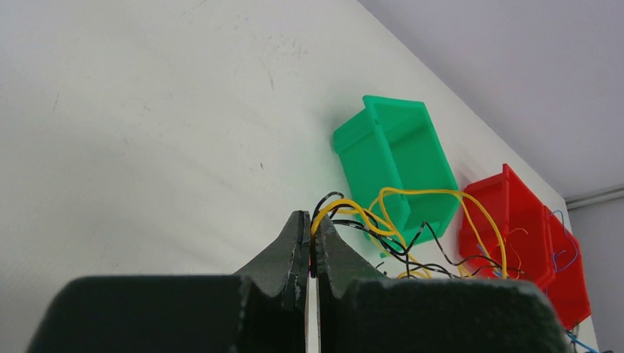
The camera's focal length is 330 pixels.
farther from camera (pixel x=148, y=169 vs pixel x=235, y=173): Pixel x=235, y=173.
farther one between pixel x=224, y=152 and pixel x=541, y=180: Pixel x=541, y=180.
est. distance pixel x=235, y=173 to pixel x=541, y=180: 838 mm.
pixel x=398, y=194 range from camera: 350 mm.
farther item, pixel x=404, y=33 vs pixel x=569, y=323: Pixel x=404, y=33.
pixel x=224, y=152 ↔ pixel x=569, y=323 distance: 603 mm.
